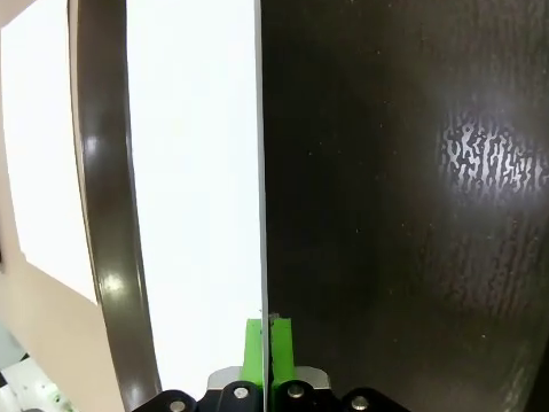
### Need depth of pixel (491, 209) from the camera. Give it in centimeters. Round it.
13

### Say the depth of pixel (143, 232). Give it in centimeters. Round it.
27

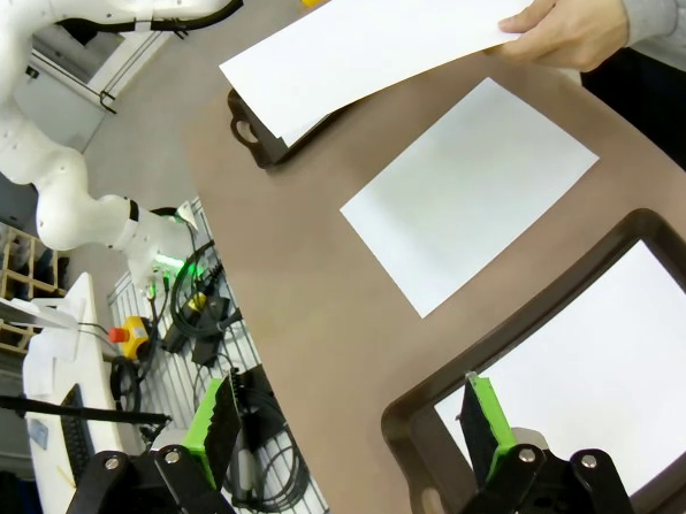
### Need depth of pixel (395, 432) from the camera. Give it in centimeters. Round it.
43

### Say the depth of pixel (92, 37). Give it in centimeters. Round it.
288

